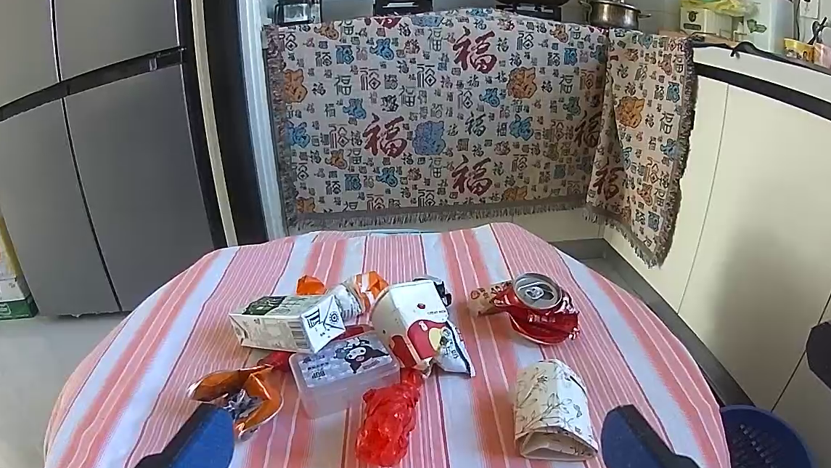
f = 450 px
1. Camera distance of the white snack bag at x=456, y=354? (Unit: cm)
Estimated at 40.8 centimeters.
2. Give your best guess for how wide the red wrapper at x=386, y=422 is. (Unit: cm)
Close to 4.2 centimeters.
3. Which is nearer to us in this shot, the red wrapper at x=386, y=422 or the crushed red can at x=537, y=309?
Looks like the red wrapper.
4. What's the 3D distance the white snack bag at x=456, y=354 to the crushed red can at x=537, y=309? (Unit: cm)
They're about 9.6 centimeters apart.
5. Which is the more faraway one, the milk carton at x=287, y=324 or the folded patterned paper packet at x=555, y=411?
The milk carton, it's more distant.
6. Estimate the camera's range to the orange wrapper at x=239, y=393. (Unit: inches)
The depth is 12.8 inches.
